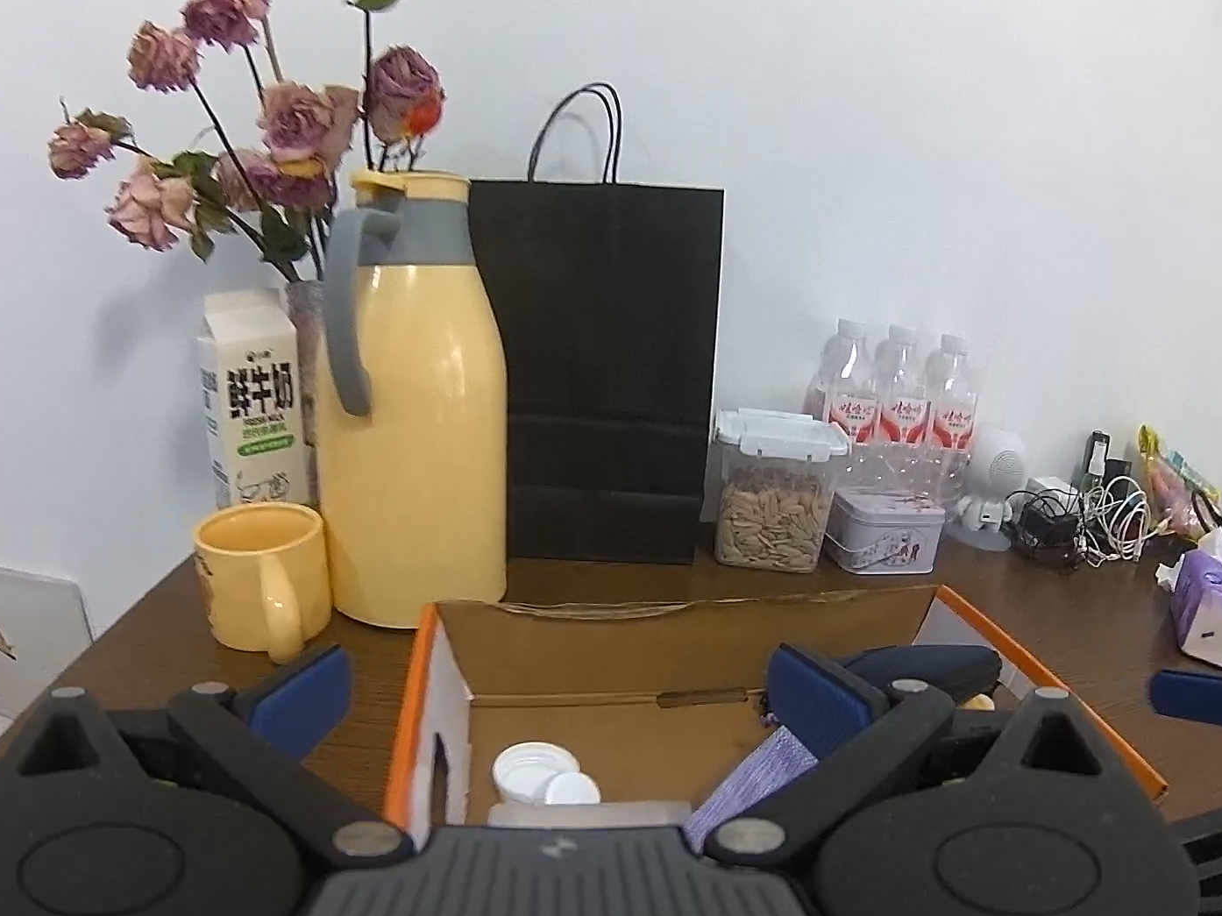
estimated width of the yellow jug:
5.1 inches
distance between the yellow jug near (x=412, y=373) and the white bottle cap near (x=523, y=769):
9.5 inches
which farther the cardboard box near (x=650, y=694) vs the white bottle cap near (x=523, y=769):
the cardboard box
